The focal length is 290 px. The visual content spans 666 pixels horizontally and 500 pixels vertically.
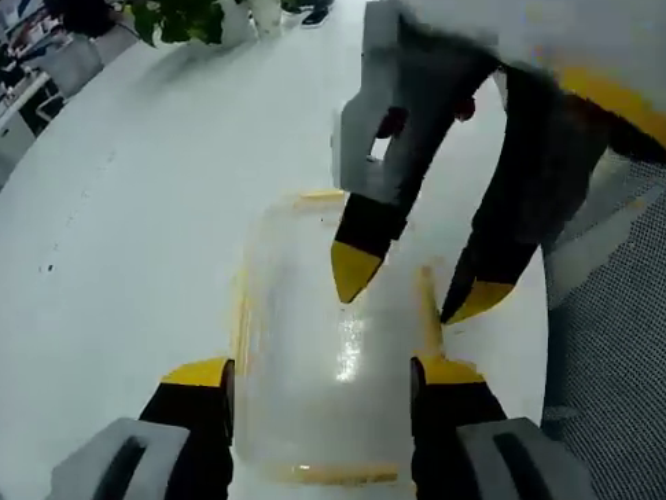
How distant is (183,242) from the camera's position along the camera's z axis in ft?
0.882

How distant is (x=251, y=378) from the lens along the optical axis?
206mm

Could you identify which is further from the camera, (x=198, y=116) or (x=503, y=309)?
(x=198, y=116)

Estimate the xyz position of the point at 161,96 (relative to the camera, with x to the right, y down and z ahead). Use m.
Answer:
(-0.334, -0.285, 0.432)

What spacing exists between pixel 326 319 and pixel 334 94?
1.016 ft

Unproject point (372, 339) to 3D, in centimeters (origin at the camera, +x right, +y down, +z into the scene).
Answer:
(3.0, 7.0, 21.6)

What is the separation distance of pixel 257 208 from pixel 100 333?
222 millimetres

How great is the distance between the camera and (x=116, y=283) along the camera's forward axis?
0.823ft

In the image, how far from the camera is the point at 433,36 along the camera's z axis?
57mm

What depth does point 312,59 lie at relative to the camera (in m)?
0.431

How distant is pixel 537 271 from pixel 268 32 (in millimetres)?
666

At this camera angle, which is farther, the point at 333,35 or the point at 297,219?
the point at 333,35

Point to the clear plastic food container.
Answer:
(317, 366)

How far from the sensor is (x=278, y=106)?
36.4 cm

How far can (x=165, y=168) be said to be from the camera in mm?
325

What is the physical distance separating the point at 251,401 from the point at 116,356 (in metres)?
0.151

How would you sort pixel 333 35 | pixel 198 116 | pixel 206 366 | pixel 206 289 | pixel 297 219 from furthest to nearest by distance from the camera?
pixel 333 35
pixel 198 116
pixel 297 219
pixel 206 289
pixel 206 366

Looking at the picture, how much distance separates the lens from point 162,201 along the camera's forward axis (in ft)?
0.980

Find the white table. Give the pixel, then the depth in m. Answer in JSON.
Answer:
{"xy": [111, 208], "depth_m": 0.303}
